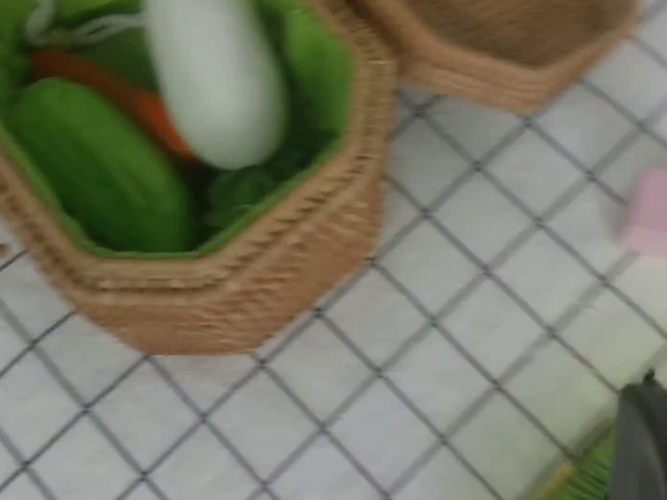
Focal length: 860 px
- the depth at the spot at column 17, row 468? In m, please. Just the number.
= 0.447
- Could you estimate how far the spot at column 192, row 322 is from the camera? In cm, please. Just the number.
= 37.5
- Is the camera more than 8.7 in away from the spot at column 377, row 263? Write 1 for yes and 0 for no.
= 1
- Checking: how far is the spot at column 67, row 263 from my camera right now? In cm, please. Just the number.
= 34.7
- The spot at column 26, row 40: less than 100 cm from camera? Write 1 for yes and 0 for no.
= 1
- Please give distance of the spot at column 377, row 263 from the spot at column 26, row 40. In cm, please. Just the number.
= 23.3
